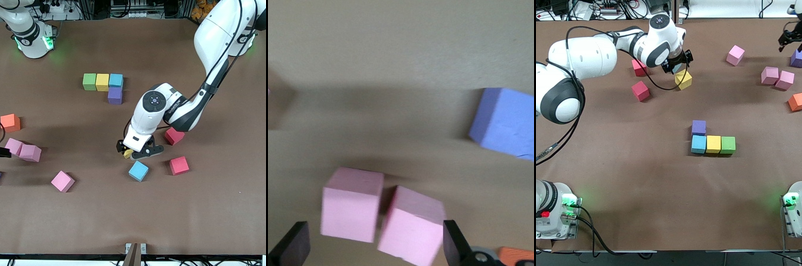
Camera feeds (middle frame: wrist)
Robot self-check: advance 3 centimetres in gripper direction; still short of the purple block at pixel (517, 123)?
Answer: Yes
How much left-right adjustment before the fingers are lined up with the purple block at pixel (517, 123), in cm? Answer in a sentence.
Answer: The lateral offset of the purple block at pixel (517, 123) from the gripper fingertips is 12.9 centimetres right.
